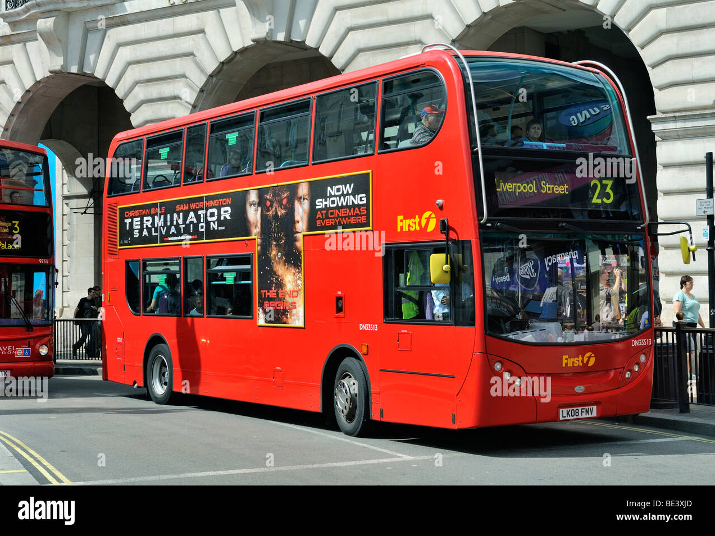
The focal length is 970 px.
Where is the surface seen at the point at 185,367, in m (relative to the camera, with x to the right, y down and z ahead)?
(-2.66, 1.55, 14.97)

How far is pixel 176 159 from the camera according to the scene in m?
15.0

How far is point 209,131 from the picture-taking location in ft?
46.9

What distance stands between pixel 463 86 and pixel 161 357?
7.75 metres

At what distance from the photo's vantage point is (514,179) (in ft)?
33.0

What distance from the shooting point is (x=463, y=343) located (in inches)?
390

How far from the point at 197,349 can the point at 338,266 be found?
3.87 metres

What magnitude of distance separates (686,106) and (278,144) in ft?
28.0

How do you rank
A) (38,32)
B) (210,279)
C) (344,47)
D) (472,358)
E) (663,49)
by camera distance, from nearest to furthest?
(472,358) → (210,279) → (663,49) → (344,47) → (38,32)

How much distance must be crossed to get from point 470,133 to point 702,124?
8960 millimetres

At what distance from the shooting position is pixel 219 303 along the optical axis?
554 inches

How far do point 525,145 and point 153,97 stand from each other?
16.5m

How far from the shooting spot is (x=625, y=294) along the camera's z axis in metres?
10.6

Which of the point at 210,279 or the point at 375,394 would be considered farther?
the point at 210,279

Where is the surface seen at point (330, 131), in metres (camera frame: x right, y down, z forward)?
(-0.33, -1.69, 11.94)

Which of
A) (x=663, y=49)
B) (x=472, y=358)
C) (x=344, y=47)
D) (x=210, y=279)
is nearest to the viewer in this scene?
(x=472, y=358)

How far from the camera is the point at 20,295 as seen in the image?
17328mm

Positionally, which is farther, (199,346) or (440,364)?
(199,346)

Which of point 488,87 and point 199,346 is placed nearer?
point 488,87

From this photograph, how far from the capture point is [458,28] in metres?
20.1

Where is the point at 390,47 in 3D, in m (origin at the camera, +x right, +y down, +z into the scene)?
(0.71, -4.81, 21.10)

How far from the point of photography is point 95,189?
34.8 meters

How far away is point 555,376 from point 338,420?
2.91 m
